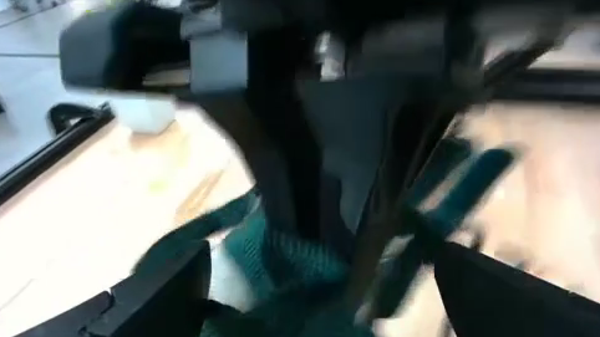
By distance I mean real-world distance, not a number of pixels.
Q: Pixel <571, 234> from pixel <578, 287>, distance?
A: 5.6 centimeters
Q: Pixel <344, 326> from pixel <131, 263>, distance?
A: 29.3 centimeters
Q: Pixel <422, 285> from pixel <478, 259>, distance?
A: 22.8 centimeters
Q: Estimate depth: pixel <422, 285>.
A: 30.3 centimeters
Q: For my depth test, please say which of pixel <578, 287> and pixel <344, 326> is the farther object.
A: Pixel <578, 287>
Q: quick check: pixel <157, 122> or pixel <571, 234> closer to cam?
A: Pixel <571, 234>
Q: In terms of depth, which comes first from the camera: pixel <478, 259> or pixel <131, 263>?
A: Pixel <478, 259>
